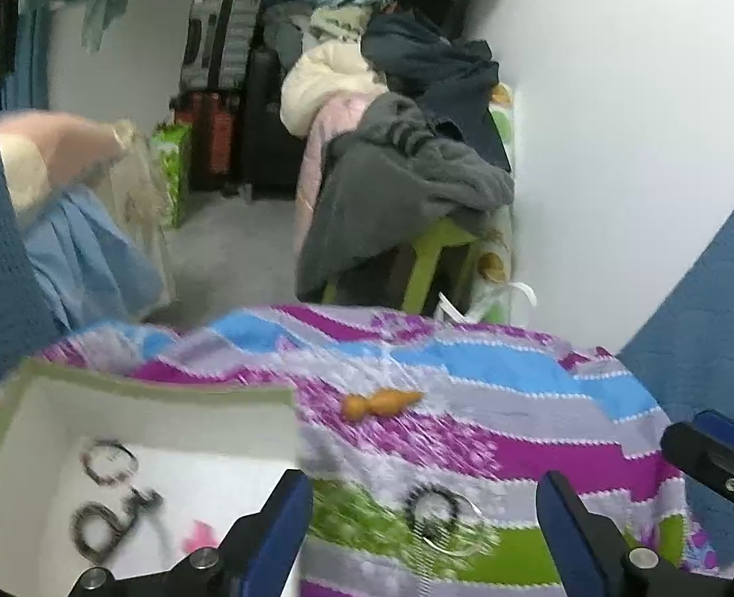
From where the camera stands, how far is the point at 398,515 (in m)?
0.321

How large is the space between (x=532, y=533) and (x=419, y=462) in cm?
13.3

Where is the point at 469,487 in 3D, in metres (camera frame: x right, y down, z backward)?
(0.098, 0.182, -0.362)

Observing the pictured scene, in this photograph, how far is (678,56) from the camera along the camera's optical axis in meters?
0.462

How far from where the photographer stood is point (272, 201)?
1.684 meters

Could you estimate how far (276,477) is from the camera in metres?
0.333

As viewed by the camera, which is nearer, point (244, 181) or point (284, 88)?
point (284, 88)

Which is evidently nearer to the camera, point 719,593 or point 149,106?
point 719,593

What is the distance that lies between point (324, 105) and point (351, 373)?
0.925 m

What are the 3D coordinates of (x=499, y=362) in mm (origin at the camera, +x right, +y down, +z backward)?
(159, 75, -476)

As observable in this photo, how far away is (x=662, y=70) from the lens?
50.4 centimetres

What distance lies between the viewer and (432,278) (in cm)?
84.0

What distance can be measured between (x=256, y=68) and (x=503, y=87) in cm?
85.9

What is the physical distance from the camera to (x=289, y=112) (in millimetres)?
1206

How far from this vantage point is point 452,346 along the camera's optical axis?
19.65 inches

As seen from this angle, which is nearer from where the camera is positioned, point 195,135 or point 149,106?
point 195,135

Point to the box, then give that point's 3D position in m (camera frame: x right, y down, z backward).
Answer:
(165, 399), at (-0.153, 0.069, -0.277)

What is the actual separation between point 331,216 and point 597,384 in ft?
2.115
